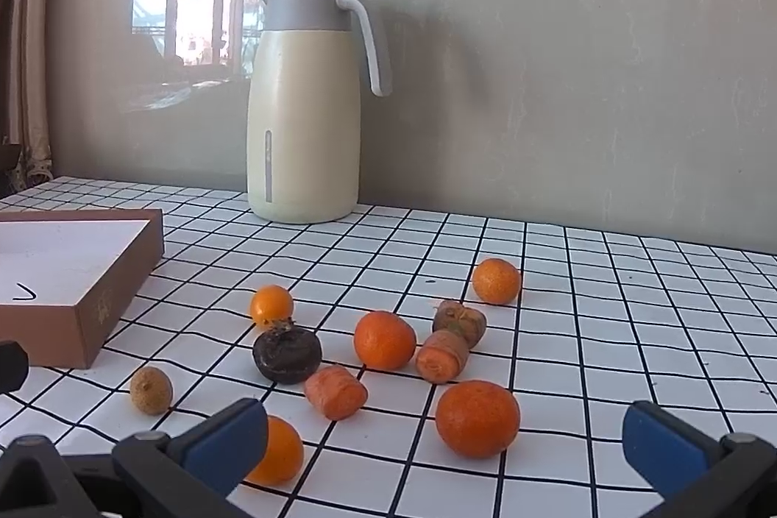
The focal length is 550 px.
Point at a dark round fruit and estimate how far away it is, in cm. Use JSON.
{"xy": [286, 351], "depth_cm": 32.5}
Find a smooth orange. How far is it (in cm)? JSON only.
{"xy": [479, 417], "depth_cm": 26.7}
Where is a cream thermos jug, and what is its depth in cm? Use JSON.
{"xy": [303, 95], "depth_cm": 55.8}
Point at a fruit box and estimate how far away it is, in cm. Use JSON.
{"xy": [49, 281], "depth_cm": 41.4}
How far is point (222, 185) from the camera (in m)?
0.765
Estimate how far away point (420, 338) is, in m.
0.398
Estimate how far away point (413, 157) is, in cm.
70.6
